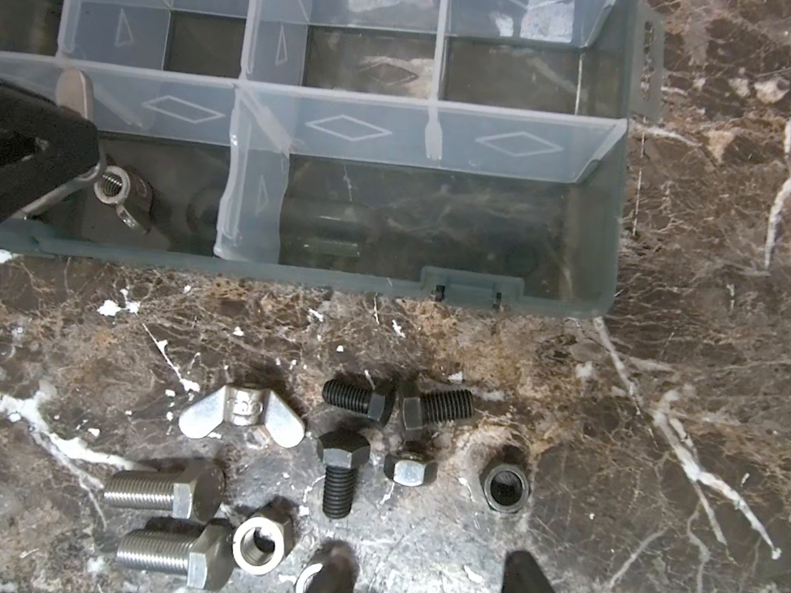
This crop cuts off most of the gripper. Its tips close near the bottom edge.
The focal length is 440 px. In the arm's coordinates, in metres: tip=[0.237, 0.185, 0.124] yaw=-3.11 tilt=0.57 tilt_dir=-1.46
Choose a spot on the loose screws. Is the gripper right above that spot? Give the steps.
Loose screws: pixel (165, 492)
Spot straight below the gripper: (441, 475)
Gap right in the picture ~ -0.124 m
Gap up in the picture ~ -0.008 m
Picture right, in the arm's axes = (cos(yaw), sin(yaw)) = (cos(-3.11), sin(-3.11)) = (-1.000, -0.032)
Picture up, in the arm's axes = (-sin(yaw), cos(yaw)) = (0.032, -1.000)
Move = gap right * picture right + gap up * picture up = -0.124 * (-1.000, -0.032) + (-0.008) * (0.032, -1.000) = (0.124, 0.012) m
Goal = tip + move = (0.237, 0.185) + (0.124, 0.012) = (0.361, 0.197) m
Length of the move = sqrt(0.124**2 + 0.012**2) = 0.125 m
Lined up (within 0.02 m)? 0.125 >= 0.02, so no
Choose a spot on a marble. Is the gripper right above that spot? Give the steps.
Marble: pixel (749, 414)
Spot straight below the gripper: (441, 475)
Gap right in the picture ~ 0.146 m
Gap up in the picture ~ 0.026 m
Picture right, in the arm's axes = (cos(yaw), sin(yaw)) = (cos(-3.11), sin(-3.11)) = (-1.000, -0.032)
Picture up, in the arm's axes = (-sin(yaw), cos(yaw)) = (0.032, -1.000)
Move = gap right * picture right + gap up * picture up = 0.146 * (-1.000, -0.032) + 0.026 * (0.032, -1.000) = (-0.145, -0.031) m
Goal = tip + move = (0.237, 0.185) + (-0.145, -0.031) = (0.092, 0.154) m
Length of the move = sqrt((-0.145)**2 + (-0.031)**2) = 0.148 m
Lined up (within 0.02 m)? 0.148 >= 0.02, so no
